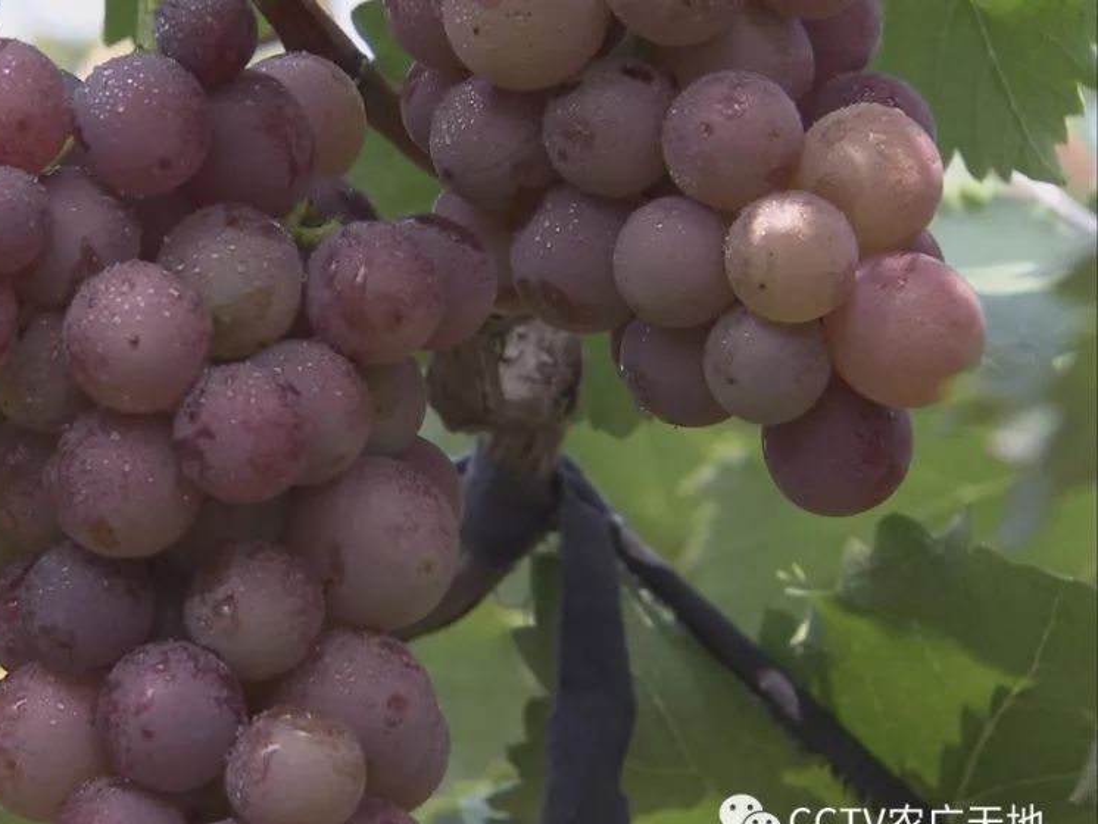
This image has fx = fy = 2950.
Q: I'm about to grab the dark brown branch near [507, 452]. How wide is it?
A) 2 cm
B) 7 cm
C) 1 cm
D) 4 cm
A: A
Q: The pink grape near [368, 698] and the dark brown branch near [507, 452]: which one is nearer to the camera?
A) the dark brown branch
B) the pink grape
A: B
